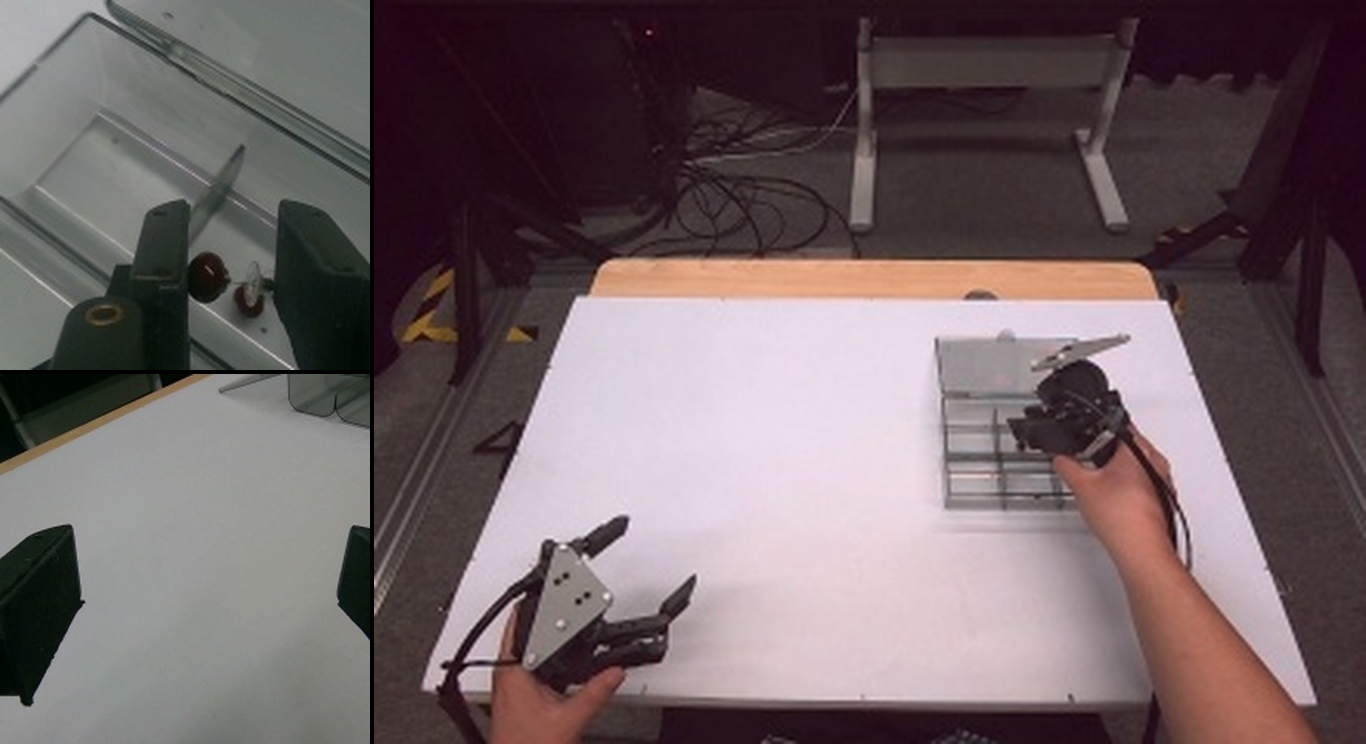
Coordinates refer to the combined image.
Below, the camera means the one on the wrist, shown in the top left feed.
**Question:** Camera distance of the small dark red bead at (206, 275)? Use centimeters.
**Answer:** It's roughly 8.6 cm from the lens.

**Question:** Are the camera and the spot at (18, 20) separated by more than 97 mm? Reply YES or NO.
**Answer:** YES.

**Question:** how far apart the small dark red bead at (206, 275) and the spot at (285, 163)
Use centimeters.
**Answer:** Straight line: 7.5 cm.

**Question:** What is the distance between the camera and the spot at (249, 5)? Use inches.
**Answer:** The camera is 8.1 in from the spot at (249, 5).

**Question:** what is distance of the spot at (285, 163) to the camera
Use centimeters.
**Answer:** Maybe 15.1 cm.

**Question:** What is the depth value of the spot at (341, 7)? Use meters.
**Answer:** 0.204 m or so.

